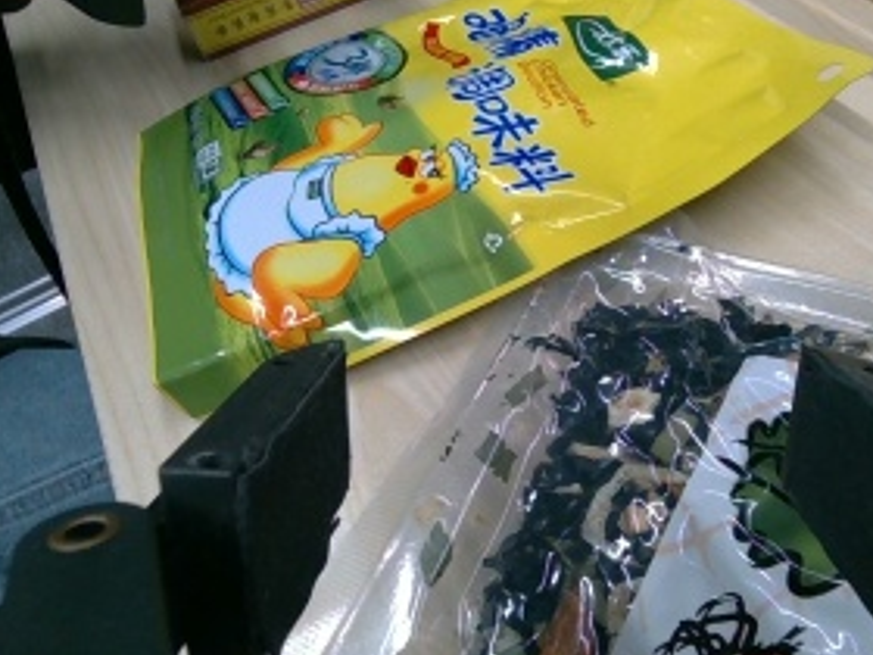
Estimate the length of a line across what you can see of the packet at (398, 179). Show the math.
Physical size: about 20.2 cm
Endpoints: (151, 276), (787, 29)
Size in the image = sqrt((787 - 151)^2 + (276 - 29)^2) = 682 px
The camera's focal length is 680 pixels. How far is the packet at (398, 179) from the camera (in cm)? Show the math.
Depth = focal length * physical size / size in the image = 680 * 20.2 / 682 = 20.1 cm
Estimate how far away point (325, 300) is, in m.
0.174
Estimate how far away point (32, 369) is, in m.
0.329
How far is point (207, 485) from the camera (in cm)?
6.4
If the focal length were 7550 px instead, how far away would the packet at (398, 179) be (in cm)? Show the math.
Depth = focal length * physical size / size in the image = 7550 * 20.2 / 682 = 223.6 cm
